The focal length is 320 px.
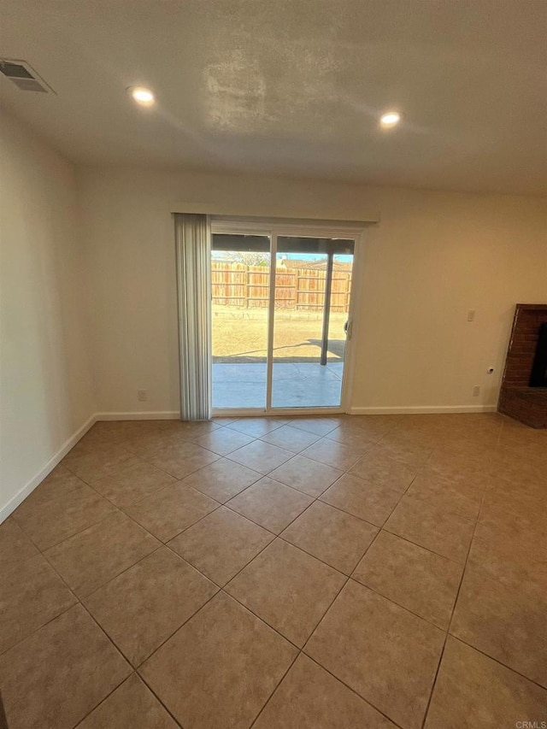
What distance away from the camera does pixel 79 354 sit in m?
3.08

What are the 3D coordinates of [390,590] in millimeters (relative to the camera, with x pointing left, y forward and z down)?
(-580, 1600, 1126)

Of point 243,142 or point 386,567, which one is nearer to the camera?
point 386,567

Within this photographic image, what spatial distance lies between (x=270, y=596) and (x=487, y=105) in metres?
2.87

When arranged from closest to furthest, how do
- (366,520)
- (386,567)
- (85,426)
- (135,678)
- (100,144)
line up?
(135,678) → (386,567) → (366,520) → (100,144) → (85,426)

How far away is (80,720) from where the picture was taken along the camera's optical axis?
109cm

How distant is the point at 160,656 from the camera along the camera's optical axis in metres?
1.29

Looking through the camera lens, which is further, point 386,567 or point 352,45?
point 386,567

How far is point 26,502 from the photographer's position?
2164 mm

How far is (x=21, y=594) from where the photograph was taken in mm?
1527

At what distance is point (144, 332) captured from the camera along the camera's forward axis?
336cm

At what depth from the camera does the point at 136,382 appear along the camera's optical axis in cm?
347

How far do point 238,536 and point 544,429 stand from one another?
3.61 metres

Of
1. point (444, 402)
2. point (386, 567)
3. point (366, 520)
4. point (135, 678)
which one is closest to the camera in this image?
point (135, 678)

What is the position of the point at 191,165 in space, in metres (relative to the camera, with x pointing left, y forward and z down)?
(0.74, 2.88, -1.78)

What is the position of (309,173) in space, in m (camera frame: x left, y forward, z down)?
(-0.34, 3.01, -1.78)

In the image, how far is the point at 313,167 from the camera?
9.26 ft

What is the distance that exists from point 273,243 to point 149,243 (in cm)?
124

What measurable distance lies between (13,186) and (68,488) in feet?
6.76

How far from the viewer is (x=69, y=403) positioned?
9.46ft

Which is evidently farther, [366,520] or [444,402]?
[444,402]

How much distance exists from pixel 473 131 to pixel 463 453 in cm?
258

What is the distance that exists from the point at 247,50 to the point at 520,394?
4.24m
